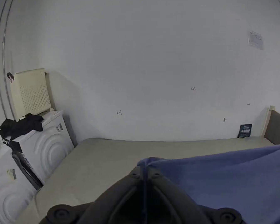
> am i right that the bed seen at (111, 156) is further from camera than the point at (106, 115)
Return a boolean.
false
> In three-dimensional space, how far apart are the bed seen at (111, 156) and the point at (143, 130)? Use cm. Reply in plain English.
Roughly 38.5 cm.
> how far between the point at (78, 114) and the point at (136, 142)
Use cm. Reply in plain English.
That's roughly 68.9 cm.
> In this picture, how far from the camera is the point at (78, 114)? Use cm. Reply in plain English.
Its depth is about 115.9 cm.
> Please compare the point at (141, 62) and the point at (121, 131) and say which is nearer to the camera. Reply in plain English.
Going with the point at (141, 62).
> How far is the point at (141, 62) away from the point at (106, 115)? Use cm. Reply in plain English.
58.5 cm or so.
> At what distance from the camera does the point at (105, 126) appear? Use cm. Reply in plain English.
About 114.9 cm.
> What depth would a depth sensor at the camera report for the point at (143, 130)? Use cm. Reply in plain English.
Depth: 108.7 cm.
